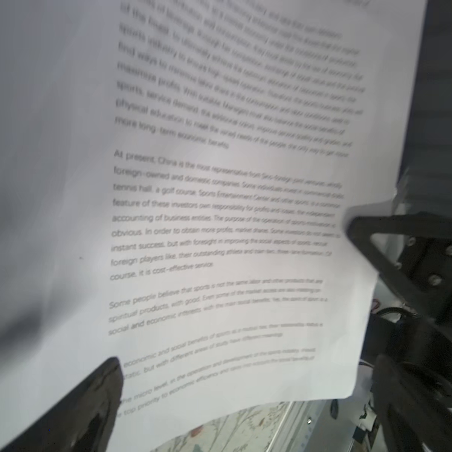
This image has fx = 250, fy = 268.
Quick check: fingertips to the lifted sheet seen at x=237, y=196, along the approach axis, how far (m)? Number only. 0.08
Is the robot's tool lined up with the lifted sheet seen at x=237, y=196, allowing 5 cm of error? yes
